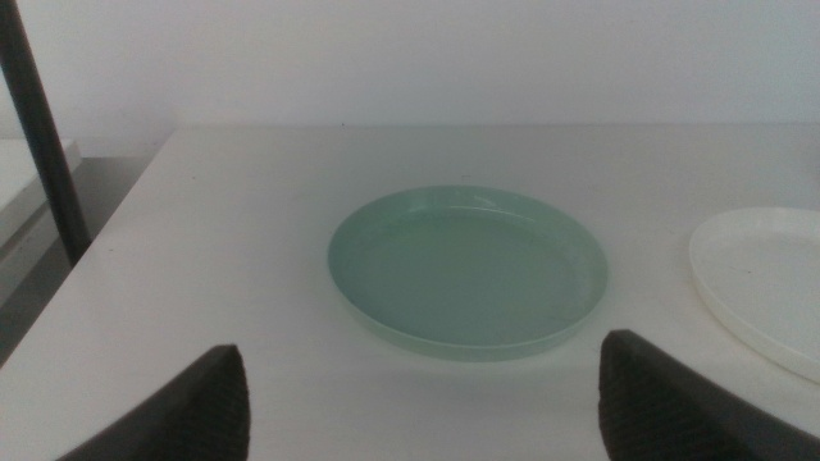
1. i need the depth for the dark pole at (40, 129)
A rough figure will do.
37 cm.
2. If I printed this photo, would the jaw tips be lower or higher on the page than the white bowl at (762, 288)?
Lower.
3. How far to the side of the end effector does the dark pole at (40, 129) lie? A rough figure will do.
Left by 24 cm.
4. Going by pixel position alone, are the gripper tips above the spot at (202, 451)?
Yes.
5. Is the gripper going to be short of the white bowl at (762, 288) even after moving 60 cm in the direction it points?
No.
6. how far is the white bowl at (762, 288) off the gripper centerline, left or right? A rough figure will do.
Right by 23 cm.
